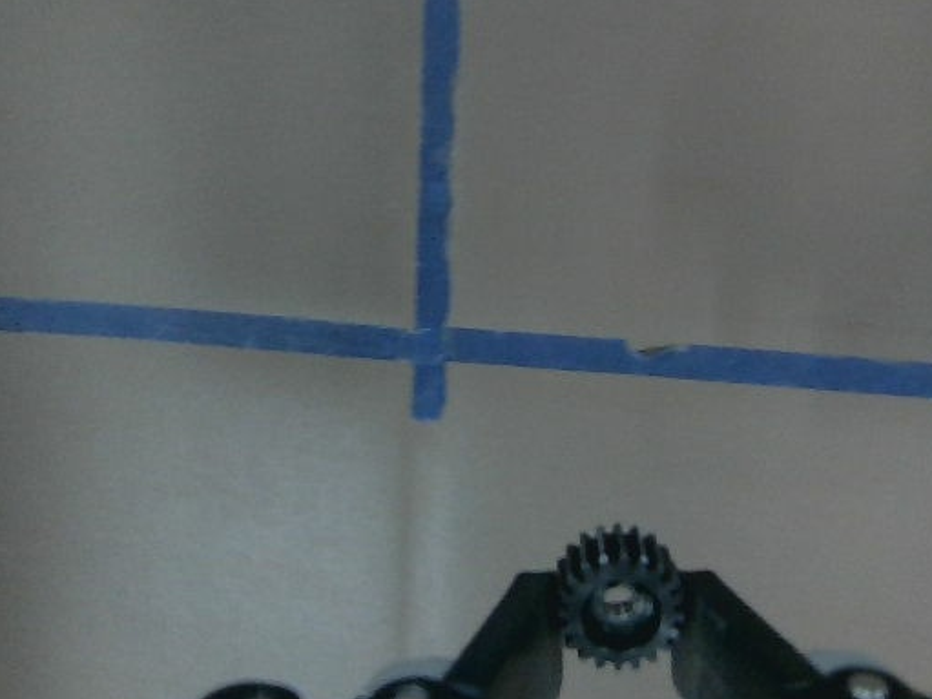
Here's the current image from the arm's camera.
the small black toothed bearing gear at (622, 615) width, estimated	20 mm
